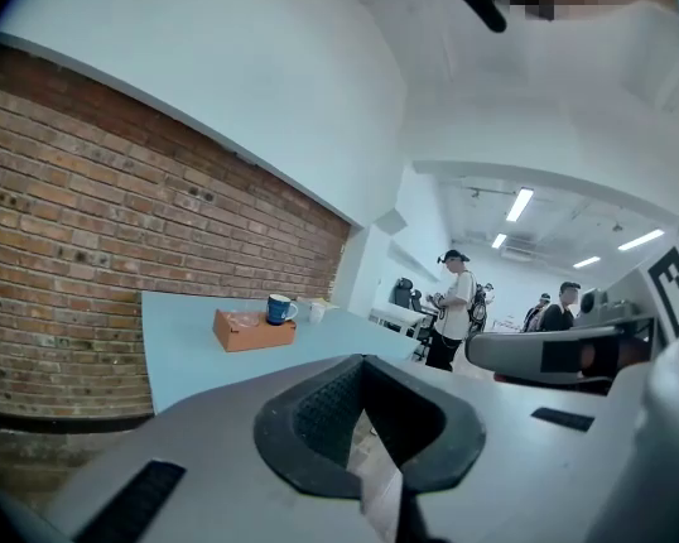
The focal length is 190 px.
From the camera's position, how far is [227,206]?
79.1cm

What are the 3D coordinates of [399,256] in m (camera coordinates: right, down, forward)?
(0.831, -0.201, 2.554)

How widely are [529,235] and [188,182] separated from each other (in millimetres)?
5722

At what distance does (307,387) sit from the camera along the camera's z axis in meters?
0.076

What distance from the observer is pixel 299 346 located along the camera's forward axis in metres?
0.661

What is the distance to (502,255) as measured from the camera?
4310 millimetres

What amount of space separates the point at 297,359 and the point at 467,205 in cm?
416.8

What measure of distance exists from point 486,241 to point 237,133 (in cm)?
594.1

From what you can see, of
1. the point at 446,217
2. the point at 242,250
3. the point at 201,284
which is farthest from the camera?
the point at 446,217

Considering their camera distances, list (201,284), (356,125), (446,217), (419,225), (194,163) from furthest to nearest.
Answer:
(446,217) > (419,225) > (356,125) > (201,284) > (194,163)

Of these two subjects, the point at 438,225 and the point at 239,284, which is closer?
the point at 239,284

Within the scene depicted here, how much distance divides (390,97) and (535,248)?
5342mm

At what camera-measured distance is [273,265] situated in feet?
3.528

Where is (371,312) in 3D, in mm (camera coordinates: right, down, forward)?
(308, 400, 1805)

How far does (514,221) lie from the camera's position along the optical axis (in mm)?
3016

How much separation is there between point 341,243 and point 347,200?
382 mm

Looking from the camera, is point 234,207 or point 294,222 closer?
point 234,207

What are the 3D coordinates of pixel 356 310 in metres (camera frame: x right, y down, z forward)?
(0.139, 0.321, 1.564)

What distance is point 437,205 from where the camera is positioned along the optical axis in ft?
10.402

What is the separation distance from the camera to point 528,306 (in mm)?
3802

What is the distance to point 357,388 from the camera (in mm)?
99

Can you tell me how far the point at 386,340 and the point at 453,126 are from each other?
176.9 cm
